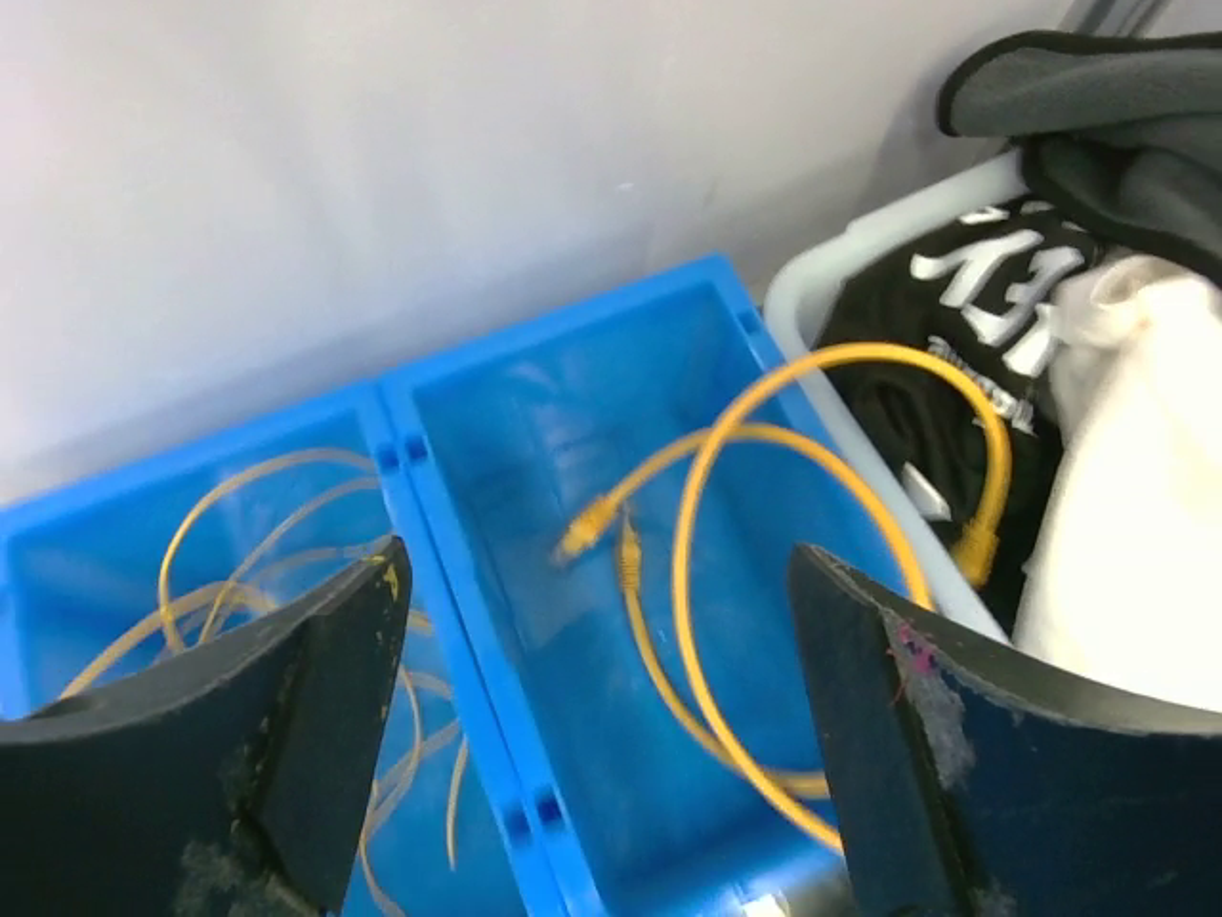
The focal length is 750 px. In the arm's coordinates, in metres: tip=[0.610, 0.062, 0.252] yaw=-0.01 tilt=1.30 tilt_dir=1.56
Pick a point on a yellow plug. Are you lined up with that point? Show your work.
Yellow plug: at (587, 526)
Spot straight below the gripper: (609, 704)
Gap right in the picture ≈ -0.010 m
Gap up in the picture ≈ 0.079 m
Picture right, in the arm's axes = (cos(yaw), sin(yaw)) = (cos(-0.01), sin(-0.01)) = (1.000, -0.010)
Picture up, in the arm's axes = (-sin(yaw), cos(yaw)) = (0.010, 1.000)
Move = gap right × picture right + gap up × picture up = -0.010 × (1.000, -0.010) + 0.079 × (0.010, 1.000) = (-0.009, 0.079) m
Goal = tip + move = (0.610, 0.062) + (-0.009, 0.079) = (0.601, 0.141) m
Length of the move = √((-0.009)² + 0.079²) = 0.080 m
Lined up (within 0.02 m)? 0.080 ≥ 0.02, so no
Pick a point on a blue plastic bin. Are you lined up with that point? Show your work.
Blue plastic bin: at (83, 549)
Spot straight below the gripper: (609, 704)
Gap right in the picture ≈ -0.201 m
Gap up in the picture ≈ 0.047 m
Picture right, in the arm's axes = (cos(yaw), sin(yaw)) = (cos(-0.01), sin(-0.01)) = (1.000, -0.010)
Picture up, in the arm's axes = (-sin(yaw), cos(yaw)) = (0.010, 1.000)
Move = gap right × picture right + gap up × picture up = -0.201 × (1.000, -0.010) + 0.047 × (0.010, 1.000) = (-0.201, 0.049) m
Goal = tip + move = (0.610, 0.062) + (-0.201, 0.049) = (0.409, 0.111) m
Length of the move = √((-0.201)² + 0.049²) = 0.207 m
Lined up (within 0.02 m)? 0.207 ≥ 0.02, so no
